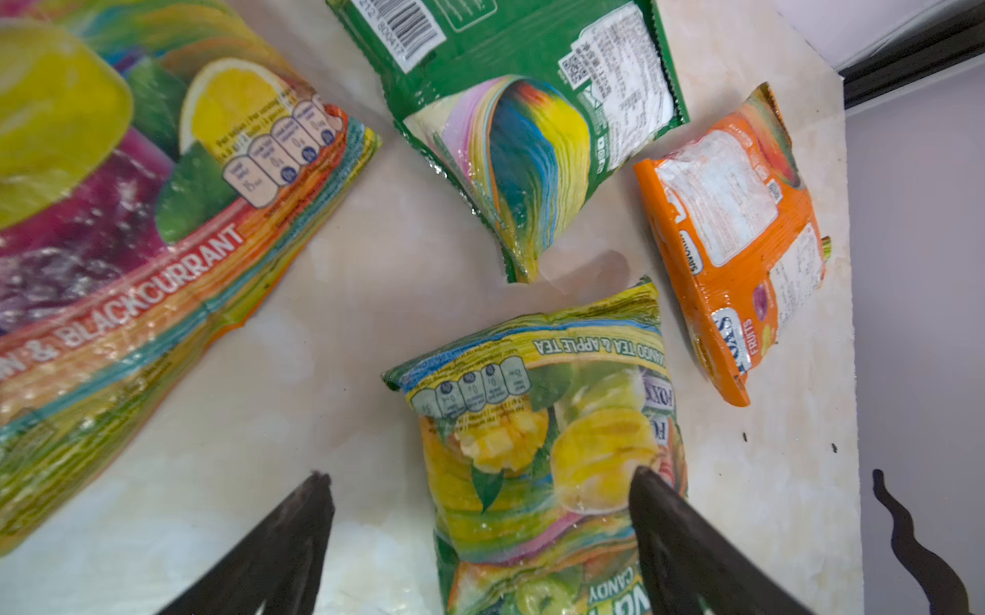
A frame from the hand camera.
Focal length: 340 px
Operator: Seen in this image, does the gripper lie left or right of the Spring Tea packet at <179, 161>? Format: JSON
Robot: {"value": "right"}
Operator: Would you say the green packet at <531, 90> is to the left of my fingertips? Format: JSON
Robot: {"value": false}
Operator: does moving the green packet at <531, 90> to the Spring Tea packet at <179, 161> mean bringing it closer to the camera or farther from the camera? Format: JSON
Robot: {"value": "closer"}
